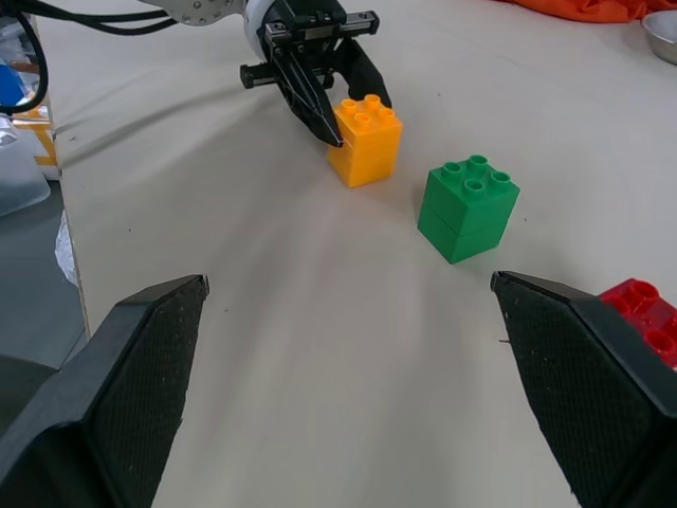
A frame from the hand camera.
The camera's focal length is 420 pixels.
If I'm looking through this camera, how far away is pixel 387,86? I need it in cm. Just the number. 35.4
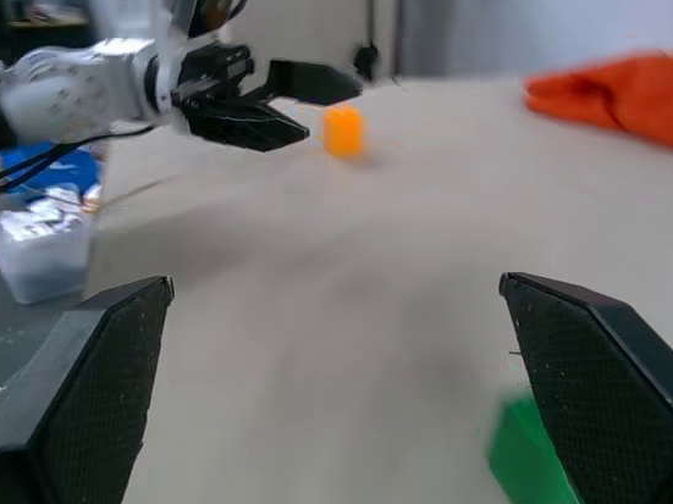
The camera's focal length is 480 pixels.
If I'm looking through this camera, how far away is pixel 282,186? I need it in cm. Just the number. 41.8
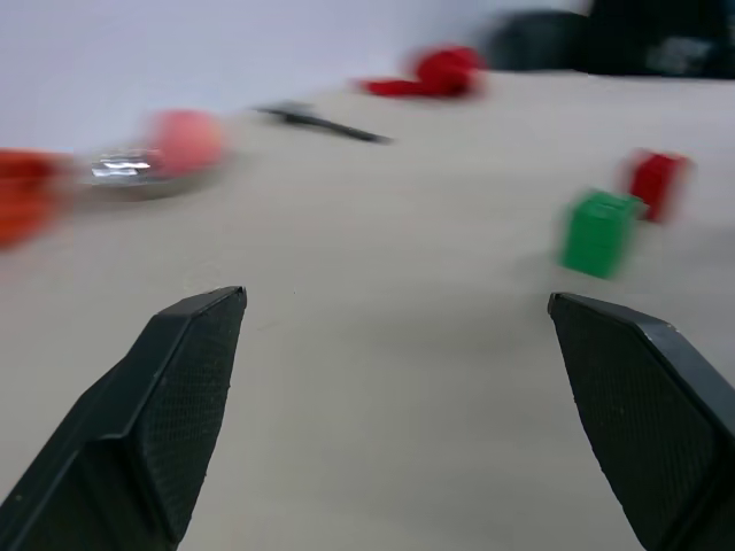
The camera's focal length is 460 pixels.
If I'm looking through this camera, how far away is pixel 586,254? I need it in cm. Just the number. 27.7
